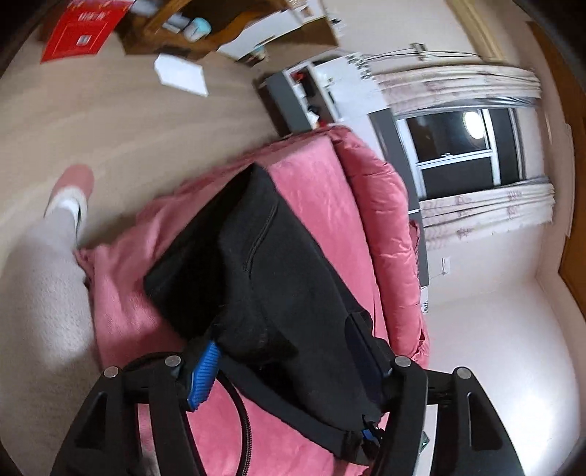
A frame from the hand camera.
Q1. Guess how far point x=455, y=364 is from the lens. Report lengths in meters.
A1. Roughly 1.702 m from the viewpoint.

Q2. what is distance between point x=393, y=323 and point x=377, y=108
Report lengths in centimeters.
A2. My estimate is 161.4 cm.

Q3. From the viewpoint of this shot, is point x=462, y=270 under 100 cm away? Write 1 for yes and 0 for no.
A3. 0

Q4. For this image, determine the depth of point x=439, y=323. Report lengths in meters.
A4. It's roughly 2.270 m from the lens.

